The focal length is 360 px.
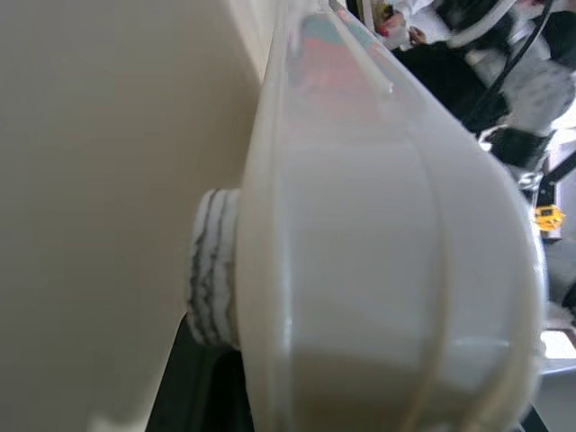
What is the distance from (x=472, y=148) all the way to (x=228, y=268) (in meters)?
0.058

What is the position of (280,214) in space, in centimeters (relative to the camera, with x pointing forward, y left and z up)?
(6.5, 0.1, 0.1)

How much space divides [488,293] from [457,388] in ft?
0.057

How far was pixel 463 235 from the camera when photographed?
0.065 m

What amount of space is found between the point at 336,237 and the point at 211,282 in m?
0.024

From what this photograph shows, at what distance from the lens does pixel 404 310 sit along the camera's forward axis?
62 mm

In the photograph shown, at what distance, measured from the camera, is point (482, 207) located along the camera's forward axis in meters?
0.067

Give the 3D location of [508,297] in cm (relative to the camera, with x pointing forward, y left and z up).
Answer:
(6.2, -3.9, -1.4)

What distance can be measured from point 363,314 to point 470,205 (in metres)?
0.029

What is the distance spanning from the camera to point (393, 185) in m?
0.068

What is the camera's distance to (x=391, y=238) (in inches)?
2.56

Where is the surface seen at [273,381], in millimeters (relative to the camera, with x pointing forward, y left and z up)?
(66, 3, -30)

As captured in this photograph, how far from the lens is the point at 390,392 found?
63 millimetres

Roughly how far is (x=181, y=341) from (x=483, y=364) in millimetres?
58

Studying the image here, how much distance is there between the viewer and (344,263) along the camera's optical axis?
6.4 centimetres

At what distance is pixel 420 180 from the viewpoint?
0.069 meters

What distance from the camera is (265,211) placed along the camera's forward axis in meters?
0.066
